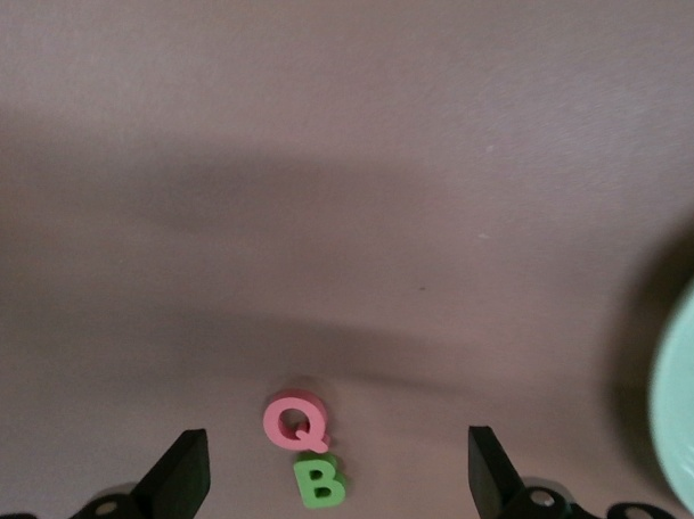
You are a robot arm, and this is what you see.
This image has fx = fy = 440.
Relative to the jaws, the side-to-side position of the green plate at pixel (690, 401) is seven inches to the right.
